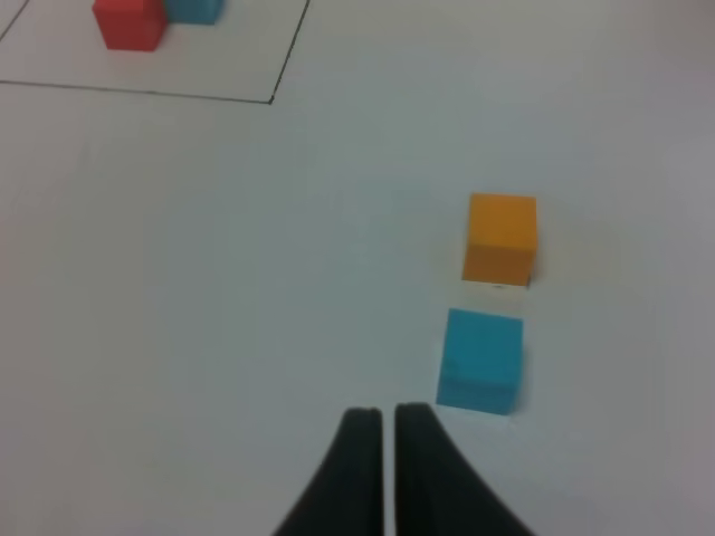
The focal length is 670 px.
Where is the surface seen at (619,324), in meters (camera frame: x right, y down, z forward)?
(0.158, 0.031, 0.404)

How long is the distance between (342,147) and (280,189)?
58 millimetres

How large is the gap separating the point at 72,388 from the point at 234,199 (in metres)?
0.161

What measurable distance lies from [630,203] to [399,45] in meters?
0.230

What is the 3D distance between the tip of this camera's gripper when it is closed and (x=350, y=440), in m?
0.020

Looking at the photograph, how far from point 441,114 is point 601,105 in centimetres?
12.1

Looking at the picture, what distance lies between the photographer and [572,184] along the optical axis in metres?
0.469

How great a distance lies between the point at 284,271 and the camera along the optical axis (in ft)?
1.409

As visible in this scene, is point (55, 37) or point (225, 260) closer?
point (225, 260)

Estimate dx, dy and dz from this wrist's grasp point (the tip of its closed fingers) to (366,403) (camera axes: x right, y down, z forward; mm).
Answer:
(2, 43, 257)

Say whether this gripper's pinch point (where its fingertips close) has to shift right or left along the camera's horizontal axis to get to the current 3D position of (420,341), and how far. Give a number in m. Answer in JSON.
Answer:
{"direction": "right", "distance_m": 0.034}

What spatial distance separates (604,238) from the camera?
1.448ft

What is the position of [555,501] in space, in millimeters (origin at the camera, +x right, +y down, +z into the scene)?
(102, 116, 344)

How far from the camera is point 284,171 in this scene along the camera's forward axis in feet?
1.576

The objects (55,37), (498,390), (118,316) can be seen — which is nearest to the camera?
(498,390)

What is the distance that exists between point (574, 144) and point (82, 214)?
1.146 ft

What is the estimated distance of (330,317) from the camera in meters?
0.409

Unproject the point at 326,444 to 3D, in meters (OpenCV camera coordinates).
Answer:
(-0.015, 0.093, 0.363)

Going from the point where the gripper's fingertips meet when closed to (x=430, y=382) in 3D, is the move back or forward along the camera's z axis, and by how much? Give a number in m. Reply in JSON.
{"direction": "forward", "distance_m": 0.264}

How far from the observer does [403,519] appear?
10.0 cm

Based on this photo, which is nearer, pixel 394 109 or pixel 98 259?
pixel 98 259

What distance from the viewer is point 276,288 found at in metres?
0.422

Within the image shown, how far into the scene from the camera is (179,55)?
553 mm

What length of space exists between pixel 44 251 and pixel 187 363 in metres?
0.133

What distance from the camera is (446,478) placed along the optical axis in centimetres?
9.0

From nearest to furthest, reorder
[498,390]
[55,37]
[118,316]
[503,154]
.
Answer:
[498,390] → [118,316] → [503,154] → [55,37]

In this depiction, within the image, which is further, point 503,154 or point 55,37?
point 55,37
